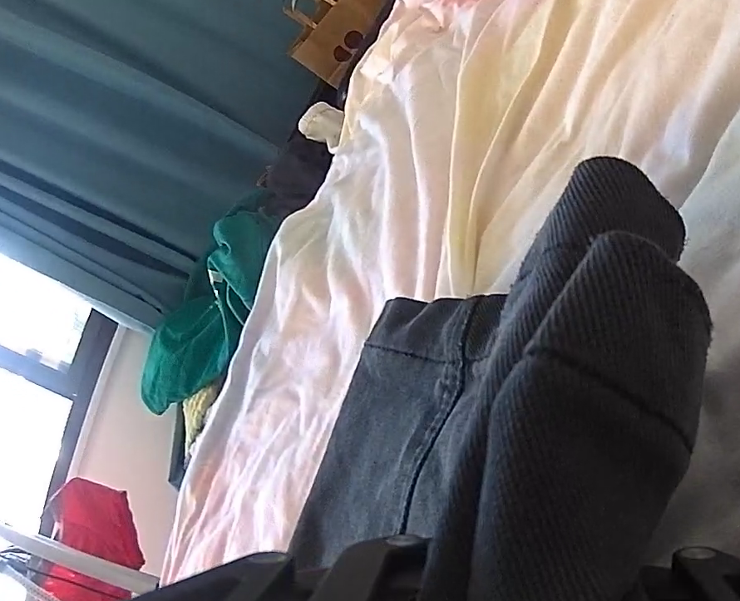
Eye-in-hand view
in the picture how much farther away the paper bag near (330, 32) is than pixel (636, 70)
In cm, please. A rough figure will do. Reply in plain English. Answer: It's 126 cm deeper.
quick q: pixel (74, 105) under 200 cm from the cam? Answer: Yes.
Pixel (204, 288) is less than 400 cm from camera, true? Answer: Yes.
How far does the camera sit from pixel (204, 362)? In cm, please. A rough figure will do. Reply in plain English. Answer: Around 148 cm.
Is pixel (717, 294) further away from the camera than pixel (5, 564)? Answer: No.
How far is it from pixel (636, 70) over to the paper bag near (330, 32)? In cm, please. A rough figure will do. Reply in plain English. Answer: My estimate is 141 cm.
What is the distance between the camera and pixel (45, 470)? In cm, please. A rough figure will do. Reply in plain English. Answer: It's roughly 176 cm from the lens.
